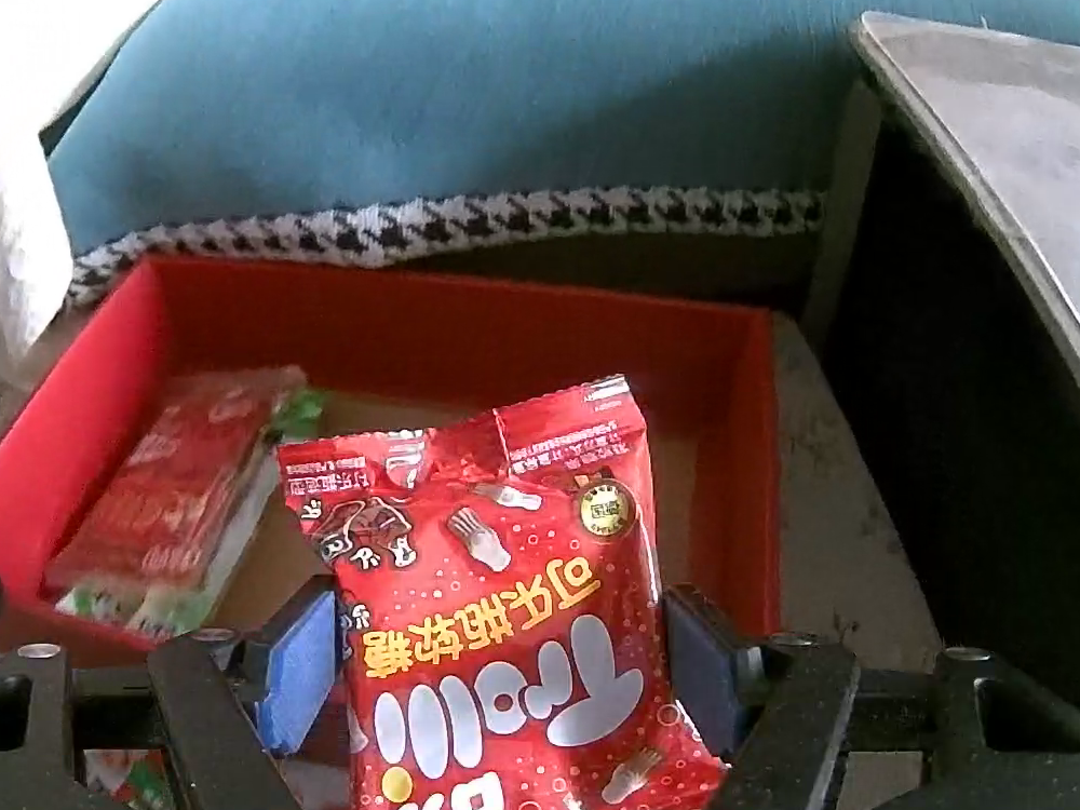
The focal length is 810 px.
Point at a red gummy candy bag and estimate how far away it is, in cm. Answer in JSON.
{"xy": [489, 549], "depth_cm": 13.6}
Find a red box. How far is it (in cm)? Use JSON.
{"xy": [471, 343], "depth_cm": 33.8}
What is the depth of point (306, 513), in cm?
13.8
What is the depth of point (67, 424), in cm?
30.1
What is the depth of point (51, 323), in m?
0.345
